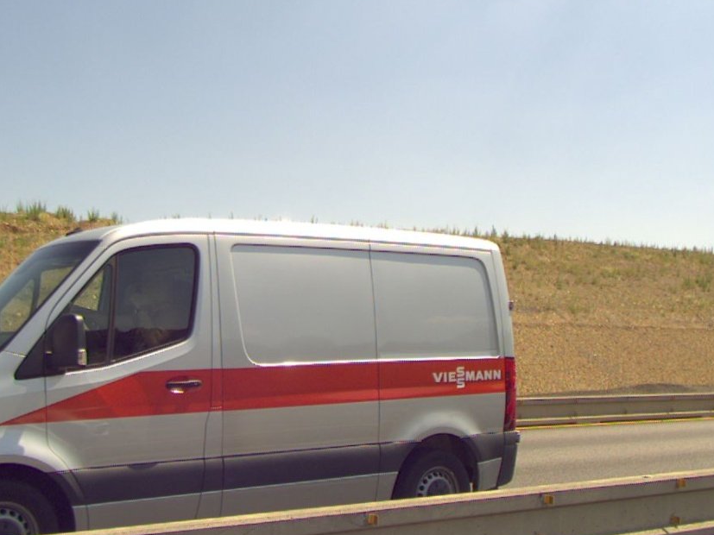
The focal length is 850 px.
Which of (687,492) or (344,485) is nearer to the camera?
(344,485)

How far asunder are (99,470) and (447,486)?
2.76 metres

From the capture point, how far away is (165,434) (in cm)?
512

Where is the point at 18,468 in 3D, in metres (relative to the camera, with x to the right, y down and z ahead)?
(-1.97, 1.13, 4.71)

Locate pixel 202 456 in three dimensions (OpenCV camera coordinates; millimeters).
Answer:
(-995, 1173, 5336)

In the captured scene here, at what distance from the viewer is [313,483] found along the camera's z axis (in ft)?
19.0

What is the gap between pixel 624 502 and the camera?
21.3 feet

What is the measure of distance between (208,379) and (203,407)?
18 centimetres

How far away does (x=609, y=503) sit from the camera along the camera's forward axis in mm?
6350

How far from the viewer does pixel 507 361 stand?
6.99 m

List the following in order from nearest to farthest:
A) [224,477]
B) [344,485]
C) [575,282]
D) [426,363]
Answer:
[224,477]
[344,485]
[426,363]
[575,282]

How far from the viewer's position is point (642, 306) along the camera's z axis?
6662 centimetres

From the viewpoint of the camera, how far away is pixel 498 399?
687cm

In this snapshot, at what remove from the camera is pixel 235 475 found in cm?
531

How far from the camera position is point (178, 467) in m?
5.23

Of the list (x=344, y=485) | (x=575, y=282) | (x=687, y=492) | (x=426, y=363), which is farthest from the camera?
(x=575, y=282)

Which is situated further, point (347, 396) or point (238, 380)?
point (347, 396)

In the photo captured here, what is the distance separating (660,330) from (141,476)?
205ft

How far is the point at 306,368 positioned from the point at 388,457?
3.14ft

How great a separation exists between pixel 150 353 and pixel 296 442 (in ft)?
4.07

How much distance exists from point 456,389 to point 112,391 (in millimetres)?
2777

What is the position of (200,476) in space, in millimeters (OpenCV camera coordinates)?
(-991, 1273, 5243)

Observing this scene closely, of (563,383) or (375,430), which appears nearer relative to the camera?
(375,430)
